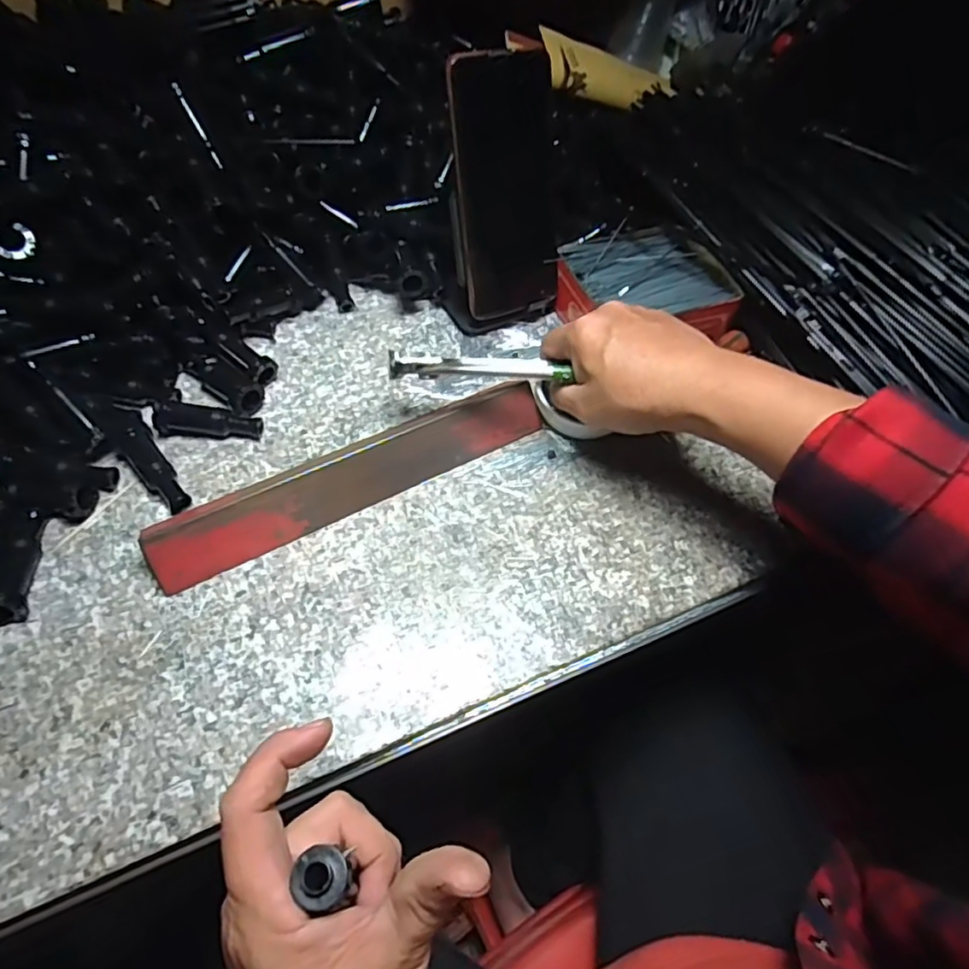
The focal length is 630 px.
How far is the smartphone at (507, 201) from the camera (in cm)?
44.8
